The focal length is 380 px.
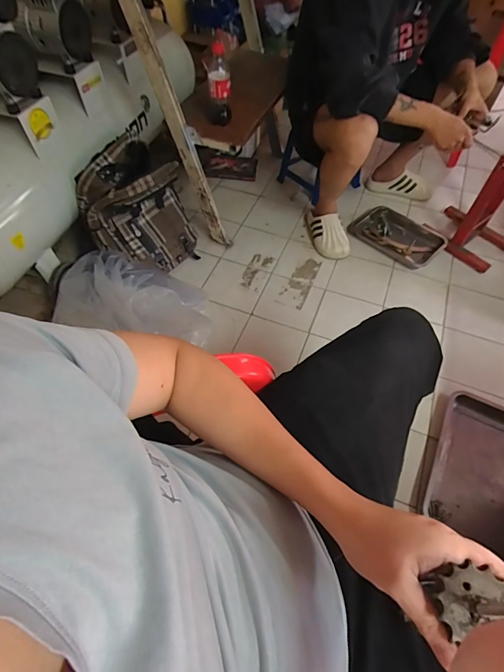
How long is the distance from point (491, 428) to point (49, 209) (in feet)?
4.219

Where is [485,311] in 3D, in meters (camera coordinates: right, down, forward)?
(0.760, -0.081, 1.242)

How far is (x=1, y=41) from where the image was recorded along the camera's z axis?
0.720 meters

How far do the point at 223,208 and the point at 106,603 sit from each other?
4.794 ft

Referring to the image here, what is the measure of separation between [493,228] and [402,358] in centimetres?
121.7

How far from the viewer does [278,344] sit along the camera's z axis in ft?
3.832

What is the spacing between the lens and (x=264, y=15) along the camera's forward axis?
5.932 ft

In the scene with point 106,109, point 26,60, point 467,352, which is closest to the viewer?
point 26,60

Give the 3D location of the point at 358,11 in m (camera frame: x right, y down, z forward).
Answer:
(0.242, -0.739, 0.868)

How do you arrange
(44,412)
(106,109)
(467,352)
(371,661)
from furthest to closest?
(467,352), (106,109), (371,661), (44,412)

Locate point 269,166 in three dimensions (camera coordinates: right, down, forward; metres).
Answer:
(0.074, -0.709, 1.597)

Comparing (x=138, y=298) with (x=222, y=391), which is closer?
(x=222, y=391)

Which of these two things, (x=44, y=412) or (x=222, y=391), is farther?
(x=222, y=391)

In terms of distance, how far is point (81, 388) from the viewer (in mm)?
253

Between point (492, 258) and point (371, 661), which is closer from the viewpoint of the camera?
point (371, 661)

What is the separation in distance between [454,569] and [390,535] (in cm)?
4.6

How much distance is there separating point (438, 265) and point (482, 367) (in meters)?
0.392

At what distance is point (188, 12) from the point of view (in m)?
1.630

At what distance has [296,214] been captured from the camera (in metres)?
1.468

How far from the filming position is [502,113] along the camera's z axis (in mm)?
1902

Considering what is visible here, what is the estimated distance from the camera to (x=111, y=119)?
1.048 meters

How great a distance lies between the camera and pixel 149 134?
4.192 feet

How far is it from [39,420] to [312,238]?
128.4 centimetres
